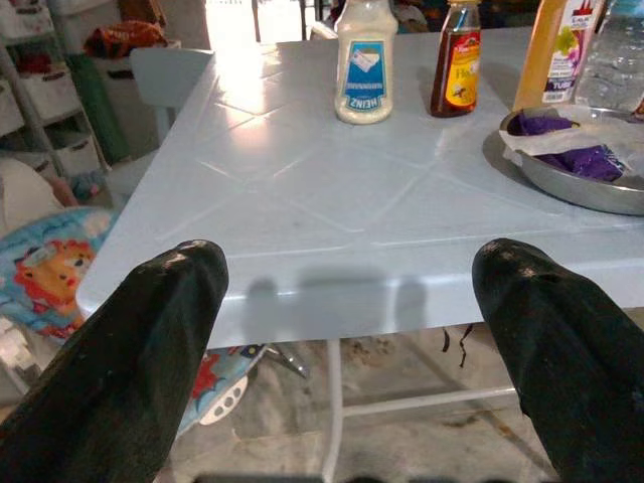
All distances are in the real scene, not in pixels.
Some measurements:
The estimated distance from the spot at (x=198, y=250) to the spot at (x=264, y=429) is 90.2 cm.
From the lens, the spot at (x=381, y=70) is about 40.4 cm away.
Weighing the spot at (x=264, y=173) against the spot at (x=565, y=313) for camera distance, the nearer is the spot at (x=565, y=313).
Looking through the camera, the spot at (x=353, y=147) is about 39.0 cm away.
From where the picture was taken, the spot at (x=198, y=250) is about 9.3 cm away.
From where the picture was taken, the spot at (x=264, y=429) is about 88.9 cm away.
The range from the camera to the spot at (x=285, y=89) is 56.1 cm.
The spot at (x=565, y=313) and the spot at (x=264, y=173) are 30.9 cm apart.
